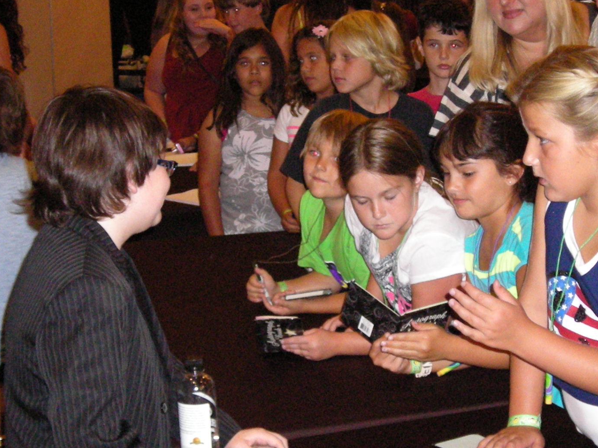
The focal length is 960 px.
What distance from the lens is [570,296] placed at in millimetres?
1968

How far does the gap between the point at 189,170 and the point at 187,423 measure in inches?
127

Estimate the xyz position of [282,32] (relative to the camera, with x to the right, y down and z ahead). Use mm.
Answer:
(-83, -1022, 5171)

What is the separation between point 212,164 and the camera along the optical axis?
4.28 m

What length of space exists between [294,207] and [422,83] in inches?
116

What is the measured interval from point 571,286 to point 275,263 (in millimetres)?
1498

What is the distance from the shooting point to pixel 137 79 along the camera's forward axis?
27.3 ft

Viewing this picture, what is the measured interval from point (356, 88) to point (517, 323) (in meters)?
2.10

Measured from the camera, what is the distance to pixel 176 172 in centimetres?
488

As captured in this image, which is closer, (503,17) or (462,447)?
(462,447)

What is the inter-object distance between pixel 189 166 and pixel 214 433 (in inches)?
128

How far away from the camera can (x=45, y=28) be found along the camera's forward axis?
6921mm

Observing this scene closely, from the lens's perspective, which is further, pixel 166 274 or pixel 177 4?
pixel 177 4

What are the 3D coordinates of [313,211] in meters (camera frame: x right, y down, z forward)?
(0.05, -0.04, 3.25)

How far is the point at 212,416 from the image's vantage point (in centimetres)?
179

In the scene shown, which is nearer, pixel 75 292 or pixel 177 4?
pixel 75 292

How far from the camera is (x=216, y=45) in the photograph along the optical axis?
5290 millimetres

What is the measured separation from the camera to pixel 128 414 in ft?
5.21

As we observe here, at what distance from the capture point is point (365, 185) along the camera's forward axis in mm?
2558

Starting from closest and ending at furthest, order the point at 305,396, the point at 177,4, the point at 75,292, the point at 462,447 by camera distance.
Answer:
the point at 75,292
the point at 462,447
the point at 305,396
the point at 177,4

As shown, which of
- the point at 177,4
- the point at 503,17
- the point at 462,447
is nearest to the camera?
the point at 462,447

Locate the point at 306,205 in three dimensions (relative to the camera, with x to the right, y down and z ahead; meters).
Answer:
(0.03, -0.06, 3.27)

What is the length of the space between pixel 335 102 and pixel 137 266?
1.03 metres
